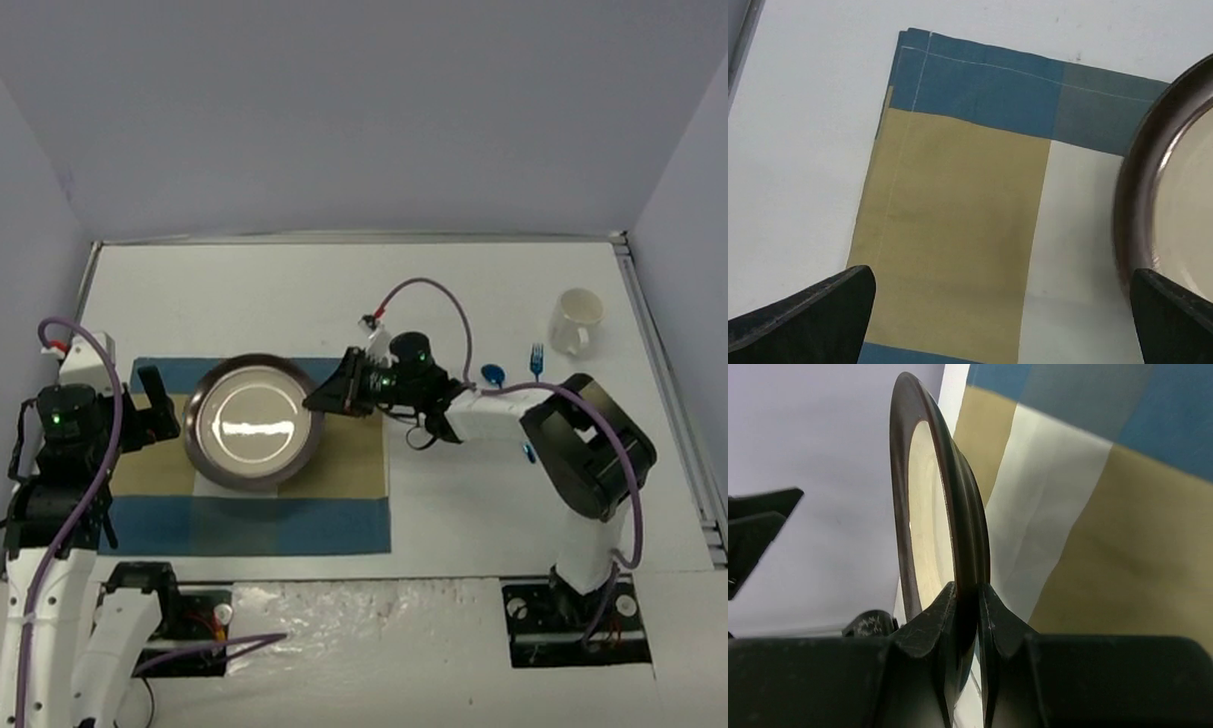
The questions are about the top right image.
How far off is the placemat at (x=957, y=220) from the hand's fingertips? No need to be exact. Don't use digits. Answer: Eight inches.
